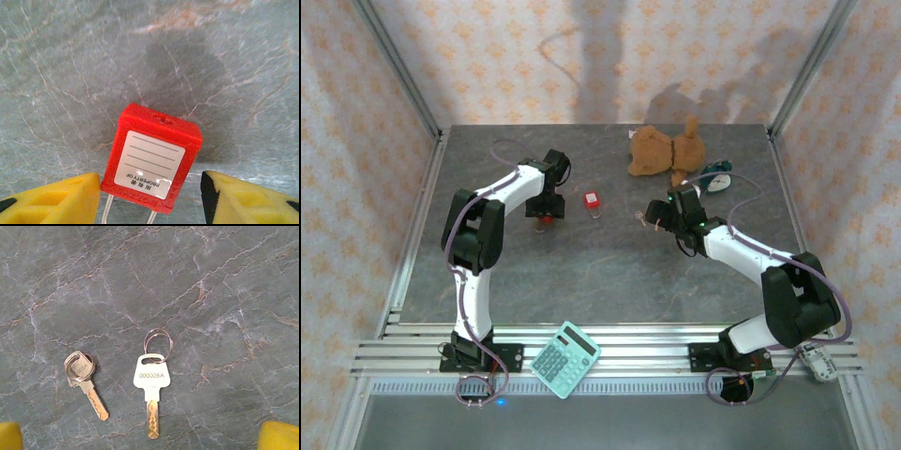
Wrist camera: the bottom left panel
closest to end effector among the small key at pixel (84, 380) and the big key at pixel (152, 386):
The big key.
